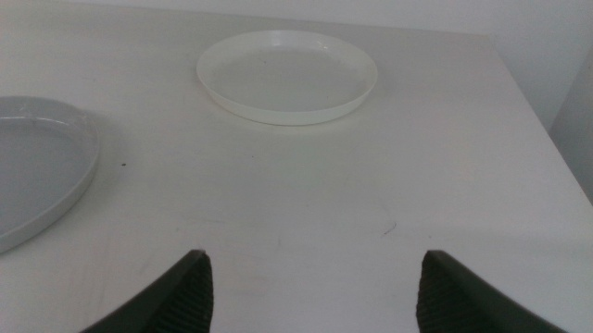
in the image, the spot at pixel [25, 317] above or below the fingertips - Below
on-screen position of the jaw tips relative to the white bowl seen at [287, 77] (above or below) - Below
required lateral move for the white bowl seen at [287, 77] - Left
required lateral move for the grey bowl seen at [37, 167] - Left
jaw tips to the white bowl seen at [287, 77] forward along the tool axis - 36 centimetres
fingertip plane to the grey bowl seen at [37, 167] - 21 centimetres
